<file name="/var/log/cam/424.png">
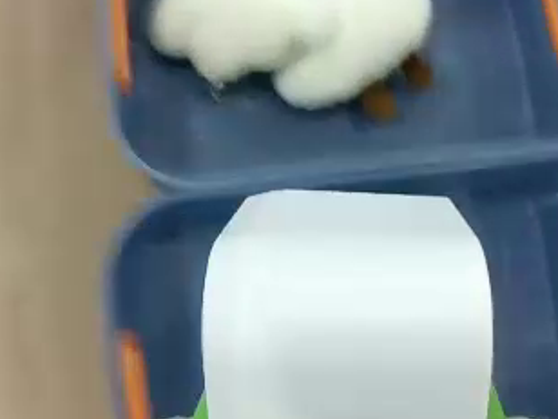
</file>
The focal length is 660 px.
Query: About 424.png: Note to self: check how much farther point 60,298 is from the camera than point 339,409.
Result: About 26.3 cm.
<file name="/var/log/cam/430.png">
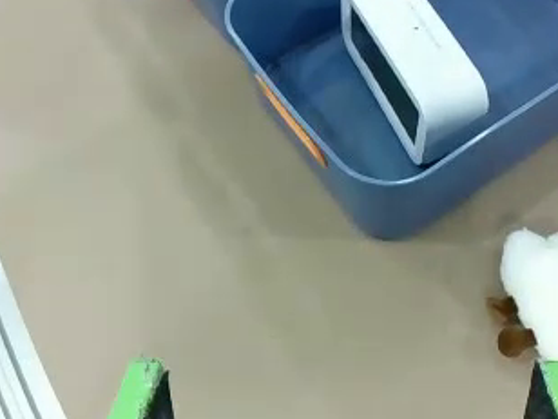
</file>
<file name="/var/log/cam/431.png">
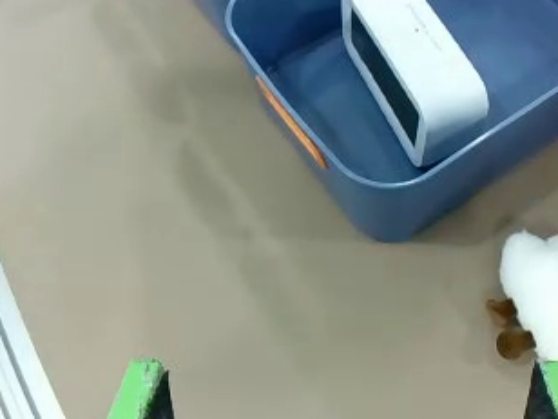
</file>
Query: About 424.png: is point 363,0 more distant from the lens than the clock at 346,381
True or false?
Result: True.
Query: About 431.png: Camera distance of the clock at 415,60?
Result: About 41.1 cm.
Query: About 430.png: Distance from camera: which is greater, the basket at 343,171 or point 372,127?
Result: Point 372,127.
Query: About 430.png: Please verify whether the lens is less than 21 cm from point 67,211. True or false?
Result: False.
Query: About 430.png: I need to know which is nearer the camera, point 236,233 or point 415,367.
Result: Point 415,367.
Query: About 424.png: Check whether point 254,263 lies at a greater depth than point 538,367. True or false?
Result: False.
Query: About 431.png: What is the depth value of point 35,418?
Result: About 58.3 cm.
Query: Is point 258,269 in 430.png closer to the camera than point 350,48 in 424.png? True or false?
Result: False.
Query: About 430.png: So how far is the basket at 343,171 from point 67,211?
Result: About 23.8 cm.
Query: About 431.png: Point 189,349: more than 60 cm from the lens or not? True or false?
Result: False.
